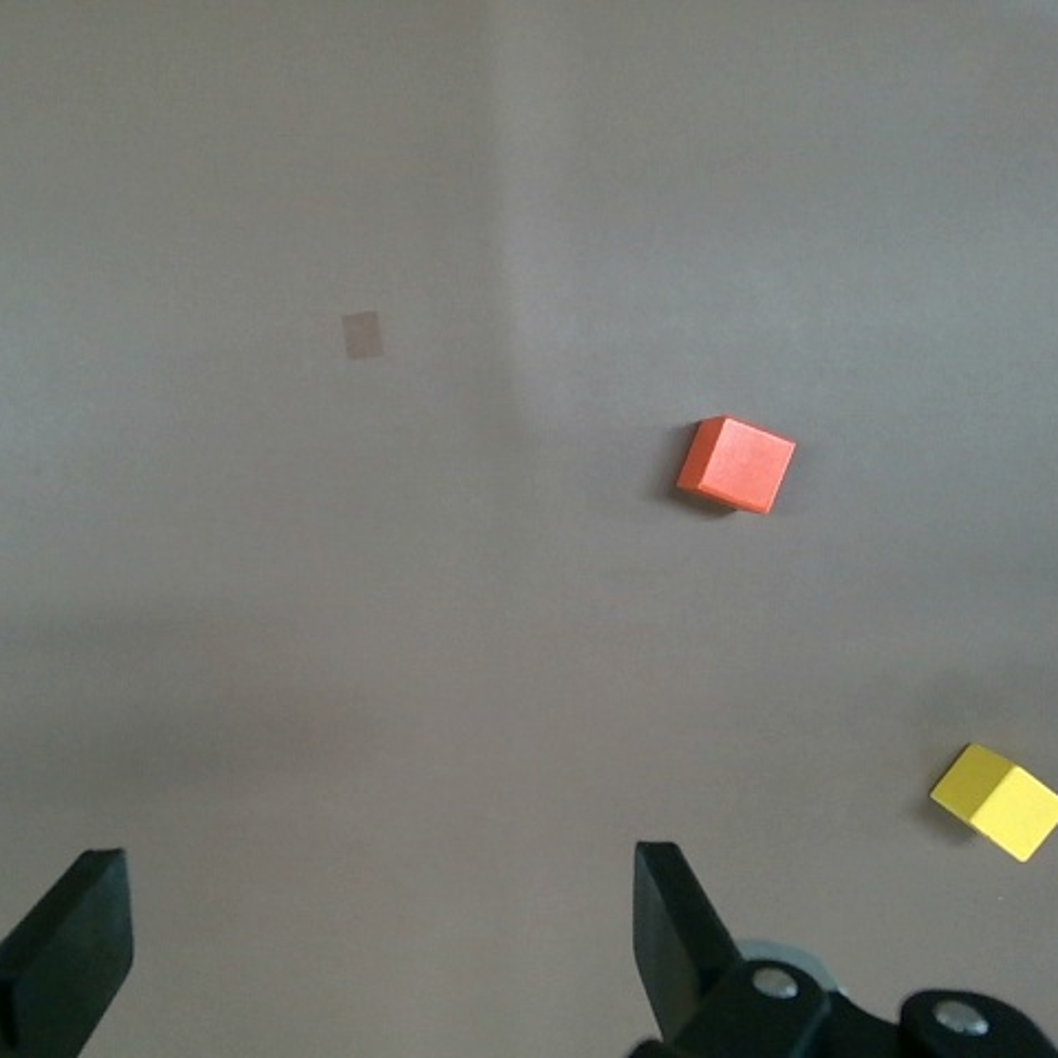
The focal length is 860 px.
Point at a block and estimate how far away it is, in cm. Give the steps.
Position in the image: (995, 794)
Opposite edges: (979, 830), (1022, 768)
Apparent size = sqrt((1022 - 979)**2 + (830 - 768)**2) = 75 px
True size ~ 5.0 cm
Distance = focal length * true size / apparent size = 860 * 5.0 / 75 = 57.3 cm
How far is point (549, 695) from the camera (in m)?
0.591
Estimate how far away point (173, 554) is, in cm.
57.4
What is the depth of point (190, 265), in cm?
55.6
